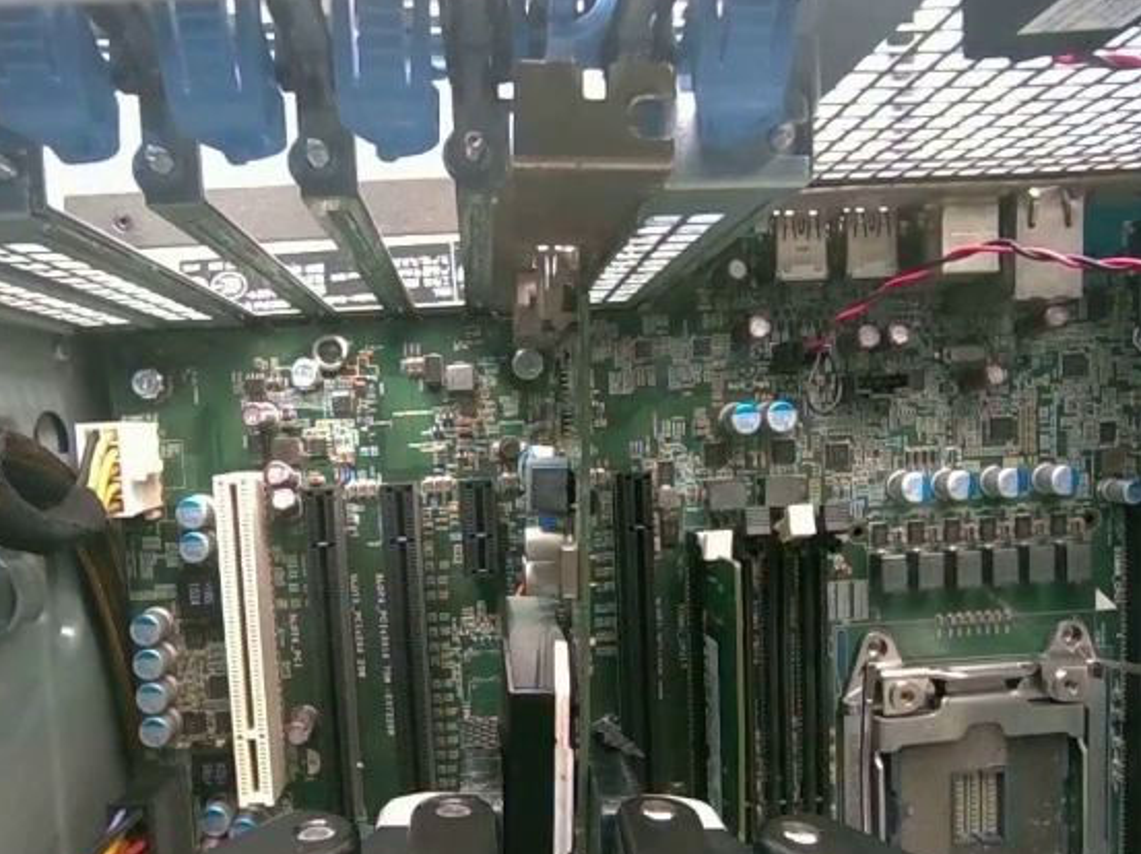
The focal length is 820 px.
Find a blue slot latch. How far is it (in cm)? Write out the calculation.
Location: (217, 73)
Edges: (168, 91), (270, 66)
Span in pixels = sqrt((270 - 168)**2 + (91 - 66)**2) = 105 px
Real span ~ 1.2 cm
Distance = focal length * real span / span in pixels = 820 * 1.2 / 105 = 9.4 cm
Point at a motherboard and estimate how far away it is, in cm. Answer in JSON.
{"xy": [426, 401], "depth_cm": 21.6}
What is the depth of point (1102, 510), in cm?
22.3
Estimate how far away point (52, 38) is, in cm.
8.9
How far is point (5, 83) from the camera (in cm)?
9.1
